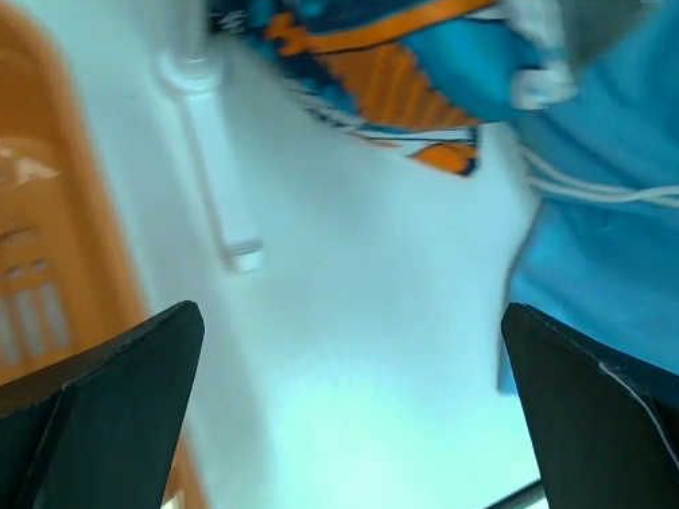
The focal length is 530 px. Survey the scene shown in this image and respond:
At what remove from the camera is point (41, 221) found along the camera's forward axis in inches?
15.70

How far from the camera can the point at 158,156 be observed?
44.7 cm

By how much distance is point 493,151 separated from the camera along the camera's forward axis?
51.6 cm

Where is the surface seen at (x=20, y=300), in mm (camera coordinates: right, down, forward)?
(-228, 33, 383)

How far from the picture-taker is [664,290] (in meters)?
0.45

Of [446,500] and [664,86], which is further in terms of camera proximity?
[446,500]

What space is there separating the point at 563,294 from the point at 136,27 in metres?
0.46

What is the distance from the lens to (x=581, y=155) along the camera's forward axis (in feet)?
1.48

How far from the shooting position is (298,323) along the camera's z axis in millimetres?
432

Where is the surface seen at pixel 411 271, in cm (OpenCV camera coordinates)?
(6.4, 1.5, 46.4)

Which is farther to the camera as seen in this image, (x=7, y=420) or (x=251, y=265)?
(x=251, y=265)

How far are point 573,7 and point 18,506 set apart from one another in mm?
220

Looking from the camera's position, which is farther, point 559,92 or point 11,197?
point 11,197

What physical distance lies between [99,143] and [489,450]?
1.357ft

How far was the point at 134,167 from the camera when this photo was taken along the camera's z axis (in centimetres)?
44.0

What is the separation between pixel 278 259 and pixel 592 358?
0.36 meters

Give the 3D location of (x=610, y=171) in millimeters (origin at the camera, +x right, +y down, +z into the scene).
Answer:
(231, -71, 435)

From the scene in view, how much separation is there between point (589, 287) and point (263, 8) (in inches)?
14.55

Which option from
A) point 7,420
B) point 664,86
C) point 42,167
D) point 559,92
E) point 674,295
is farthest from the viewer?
point 674,295

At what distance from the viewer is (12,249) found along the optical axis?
1.281ft

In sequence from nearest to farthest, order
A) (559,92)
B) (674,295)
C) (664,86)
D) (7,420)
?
(7,420) < (559,92) < (664,86) < (674,295)

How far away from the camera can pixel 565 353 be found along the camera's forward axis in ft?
0.36

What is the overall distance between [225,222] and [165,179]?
0.07 m
